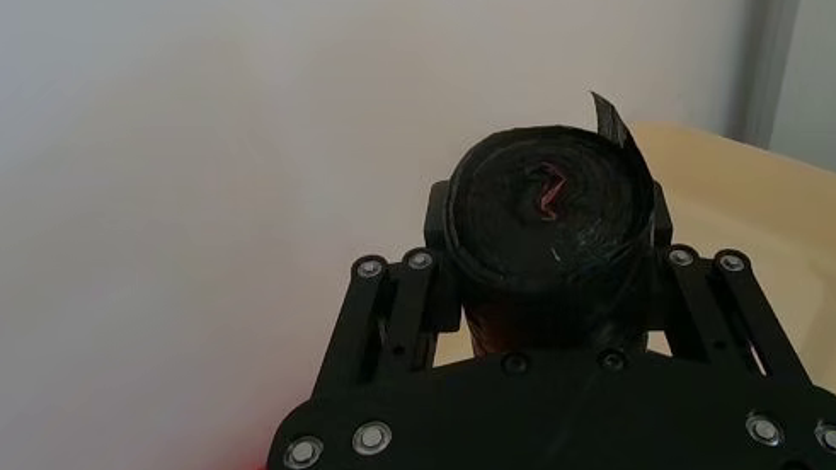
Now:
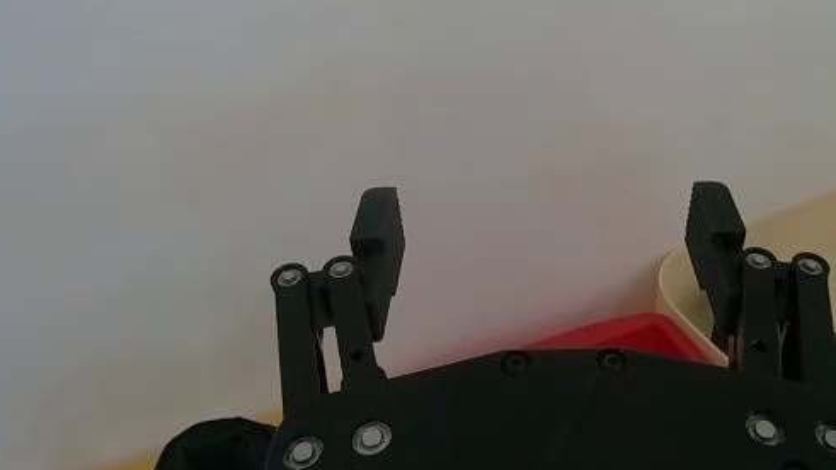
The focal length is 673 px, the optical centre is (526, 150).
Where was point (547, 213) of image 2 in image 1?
[169, 331]
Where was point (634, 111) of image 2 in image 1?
[256, 169]
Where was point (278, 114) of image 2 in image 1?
out of view
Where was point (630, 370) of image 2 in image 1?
on the gripper
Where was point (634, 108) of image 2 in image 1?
[254, 165]
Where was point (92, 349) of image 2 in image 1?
out of view
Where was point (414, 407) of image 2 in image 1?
on the gripper
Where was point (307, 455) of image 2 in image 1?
on the gripper
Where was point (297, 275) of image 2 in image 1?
on the gripper
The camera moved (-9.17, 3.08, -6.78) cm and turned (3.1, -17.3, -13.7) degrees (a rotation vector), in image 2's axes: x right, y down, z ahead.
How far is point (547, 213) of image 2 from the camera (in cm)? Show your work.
Match in image 1: (169, 331)
Lens distortion: small
Corrected for the turn = (169, 331) rotated by (-3.1, 17.3, 13.7) degrees = (363, 290)
Parallax in x = 363 - 547 = -184 px
Pixels from centre = 363 - 526 = -163 px
Depth = (focal length * move right - pixels from centre * move ahead) / parallax = (673 * (-9.17) - (-163) * (-6.78)) / (-184) = (-6171.41 - 1105.14) / (-184) = -7276.55 / (-184) = 39.5 cm
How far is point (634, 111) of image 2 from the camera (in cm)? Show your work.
Match in image 1: (256, 169)
Lens distortion: small
Corrected for the turn = (256, 169) rotated by (-3.1, 17.3, 13.7) degrees = (469, 166)
Parallax in x = 469 - 634 = -165 px
Pixels from centre = 469 - 526 = -57 px
Depth = (focal length * move right - pixels from centre * move ahead) / parallax = (673 * (-9.17) - (-57) * (-6.78)) / (-165) = (-6171.41 - 386.46) / (-165) = -6557.87 / (-165) = 39.7 cm
